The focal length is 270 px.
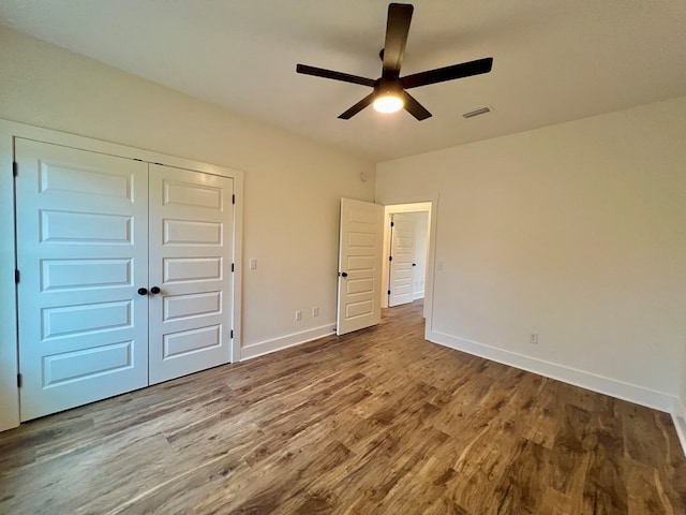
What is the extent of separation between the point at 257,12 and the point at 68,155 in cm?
181

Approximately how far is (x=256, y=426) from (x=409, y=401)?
4.39 feet

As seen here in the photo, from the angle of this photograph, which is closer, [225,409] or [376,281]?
[225,409]

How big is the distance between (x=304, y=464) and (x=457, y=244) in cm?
311

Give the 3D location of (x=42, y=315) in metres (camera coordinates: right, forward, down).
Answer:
(-2.29, 2.06, 0.44)

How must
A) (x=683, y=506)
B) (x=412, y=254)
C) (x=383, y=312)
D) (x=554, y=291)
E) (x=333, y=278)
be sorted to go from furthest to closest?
(x=412, y=254) > (x=383, y=312) > (x=333, y=278) > (x=554, y=291) > (x=683, y=506)

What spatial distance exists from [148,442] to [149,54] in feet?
9.39

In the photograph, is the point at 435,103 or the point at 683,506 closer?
the point at 683,506

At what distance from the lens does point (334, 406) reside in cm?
238

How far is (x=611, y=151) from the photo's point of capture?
2672 mm

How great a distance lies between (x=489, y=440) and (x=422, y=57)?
2875 millimetres

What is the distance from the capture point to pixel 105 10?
1.69 metres

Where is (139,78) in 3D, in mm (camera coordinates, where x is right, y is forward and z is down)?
(-1785, 2383, -1568)

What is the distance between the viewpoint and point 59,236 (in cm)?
209

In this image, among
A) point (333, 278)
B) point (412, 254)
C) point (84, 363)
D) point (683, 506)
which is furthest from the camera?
point (412, 254)

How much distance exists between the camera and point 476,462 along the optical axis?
1804 millimetres

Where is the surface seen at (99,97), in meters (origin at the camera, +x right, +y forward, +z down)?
(-1.99, 2.22, -1.31)

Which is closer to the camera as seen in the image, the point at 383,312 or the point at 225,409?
the point at 225,409

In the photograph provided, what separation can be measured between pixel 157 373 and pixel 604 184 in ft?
15.7

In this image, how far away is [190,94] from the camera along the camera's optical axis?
8.70 ft

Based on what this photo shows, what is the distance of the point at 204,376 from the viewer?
282 cm

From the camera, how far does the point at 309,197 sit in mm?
3760

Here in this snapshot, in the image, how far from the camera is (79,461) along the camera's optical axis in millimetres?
1725
